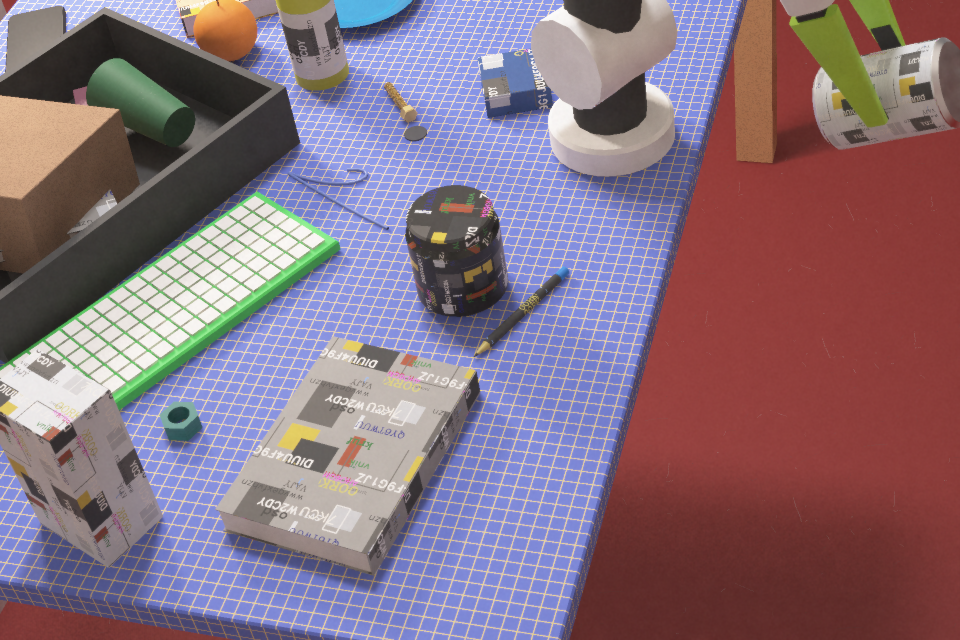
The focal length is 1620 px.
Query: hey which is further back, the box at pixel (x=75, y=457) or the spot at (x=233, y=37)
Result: spot at (x=233, y=37)
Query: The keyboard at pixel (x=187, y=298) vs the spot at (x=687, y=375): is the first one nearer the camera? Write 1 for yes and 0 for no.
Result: 1
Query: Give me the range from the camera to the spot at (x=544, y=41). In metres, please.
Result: 1.58
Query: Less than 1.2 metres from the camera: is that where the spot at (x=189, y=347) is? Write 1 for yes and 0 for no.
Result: 0
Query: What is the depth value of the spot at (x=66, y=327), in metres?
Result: 1.56
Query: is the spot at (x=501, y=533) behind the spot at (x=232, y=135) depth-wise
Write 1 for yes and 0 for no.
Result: 0
